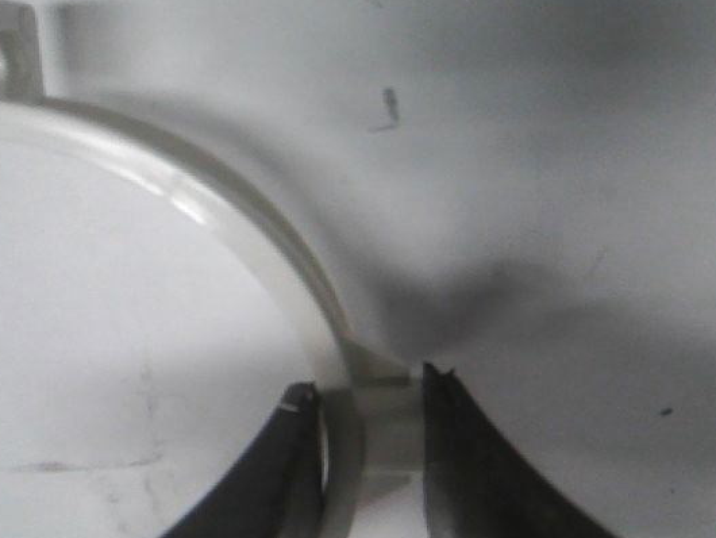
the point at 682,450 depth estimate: 0.150 m
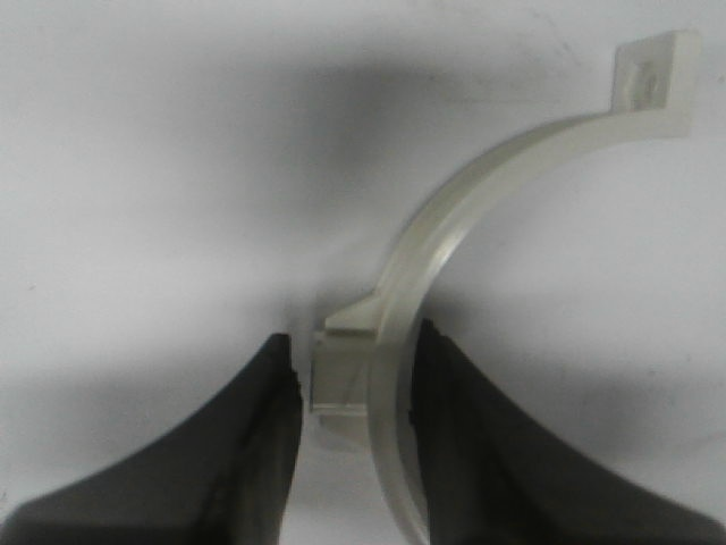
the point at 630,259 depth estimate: 0.136 m
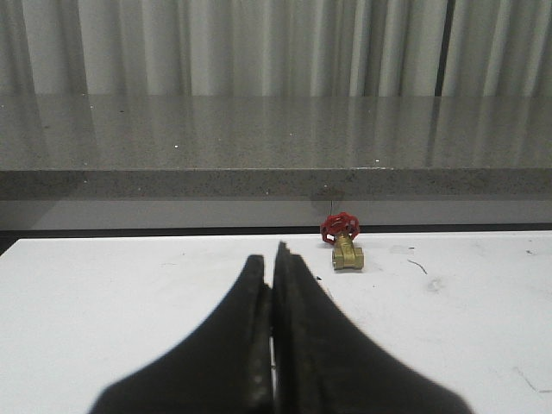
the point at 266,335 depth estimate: 0.085 m
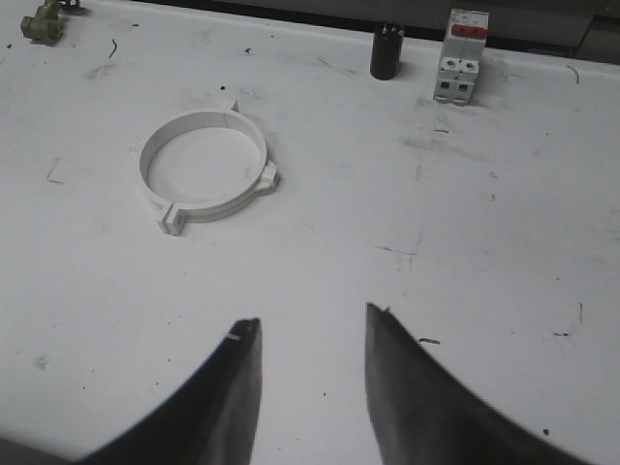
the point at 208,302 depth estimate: 0.382 m
